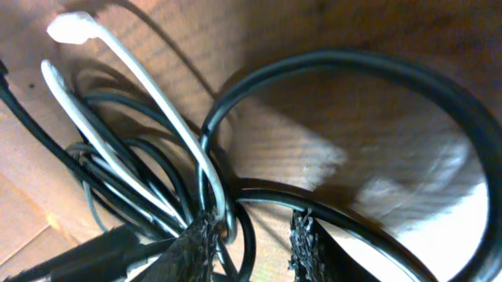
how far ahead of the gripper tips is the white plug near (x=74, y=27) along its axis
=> roughly 1.0 inches
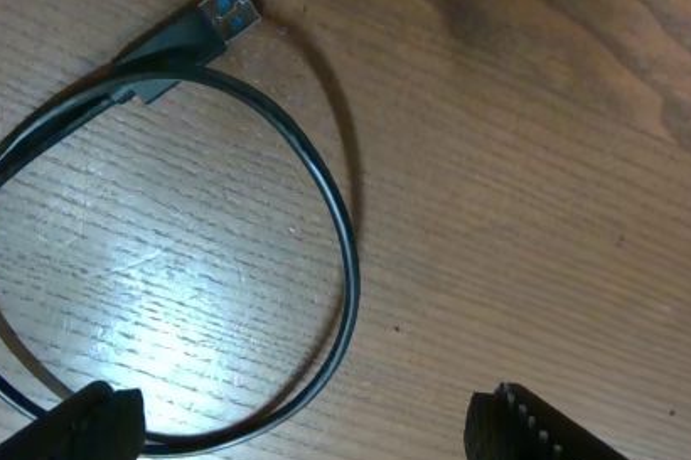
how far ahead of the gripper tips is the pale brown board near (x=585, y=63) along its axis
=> roughly 4.0 inches
